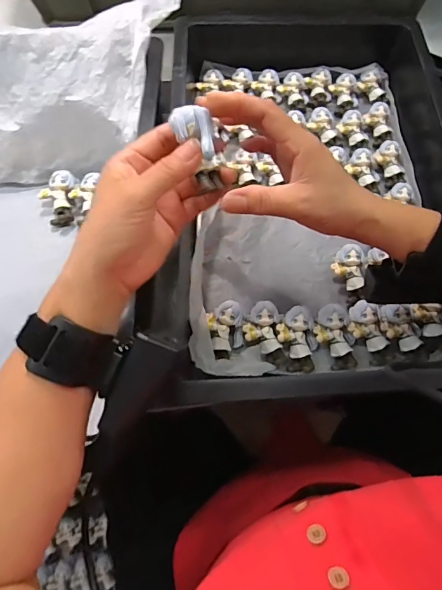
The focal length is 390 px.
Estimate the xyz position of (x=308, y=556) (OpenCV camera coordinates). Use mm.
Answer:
(53, 148, 252)

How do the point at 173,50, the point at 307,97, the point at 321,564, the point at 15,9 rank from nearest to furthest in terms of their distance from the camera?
the point at 321,564, the point at 173,50, the point at 307,97, the point at 15,9

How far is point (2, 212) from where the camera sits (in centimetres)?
44.7

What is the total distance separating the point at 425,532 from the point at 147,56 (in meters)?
0.464

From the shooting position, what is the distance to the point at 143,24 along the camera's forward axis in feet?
1.257

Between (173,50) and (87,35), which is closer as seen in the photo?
(87,35)

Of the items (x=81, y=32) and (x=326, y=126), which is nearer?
(x=81, y=32)

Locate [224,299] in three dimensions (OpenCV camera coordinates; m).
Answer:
(0.005, 0.000, 0.416)

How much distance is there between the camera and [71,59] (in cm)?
37.3

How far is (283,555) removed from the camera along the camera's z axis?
0.258 m

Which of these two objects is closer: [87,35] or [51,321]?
[51,321]

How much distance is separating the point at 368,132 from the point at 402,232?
0.834ft

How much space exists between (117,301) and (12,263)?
236 mm

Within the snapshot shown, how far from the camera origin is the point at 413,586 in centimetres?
21.5

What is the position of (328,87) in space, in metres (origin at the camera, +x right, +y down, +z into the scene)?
(0.141, -0.274, 0.467)

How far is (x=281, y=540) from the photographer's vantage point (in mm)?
266

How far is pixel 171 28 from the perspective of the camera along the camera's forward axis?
1.375ft

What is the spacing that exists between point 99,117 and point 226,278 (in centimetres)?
20.9

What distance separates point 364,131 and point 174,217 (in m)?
0.319

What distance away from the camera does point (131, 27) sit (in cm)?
37.9

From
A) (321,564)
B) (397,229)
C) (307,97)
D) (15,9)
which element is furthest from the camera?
(15,9)

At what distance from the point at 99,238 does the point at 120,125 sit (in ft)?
0.685

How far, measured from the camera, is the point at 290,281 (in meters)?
0.418
